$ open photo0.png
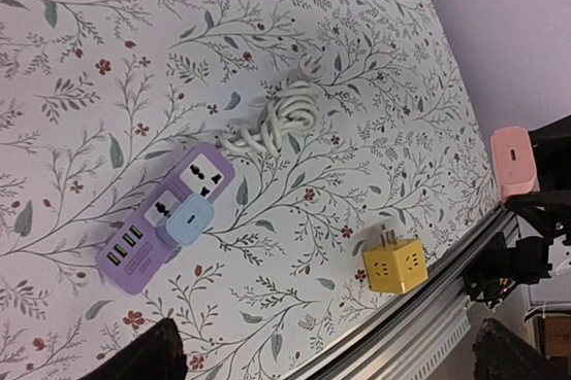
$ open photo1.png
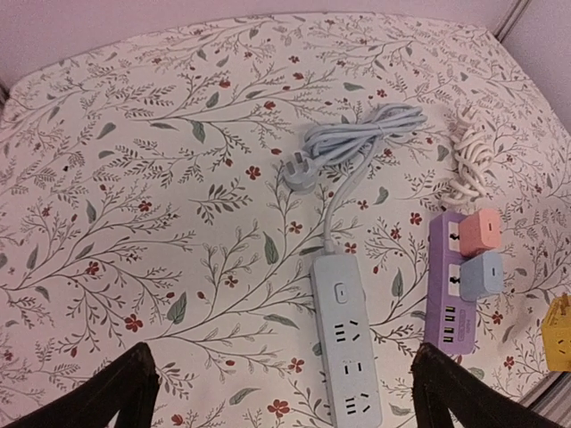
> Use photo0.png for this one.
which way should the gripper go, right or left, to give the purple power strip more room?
right
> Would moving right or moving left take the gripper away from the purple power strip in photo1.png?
left
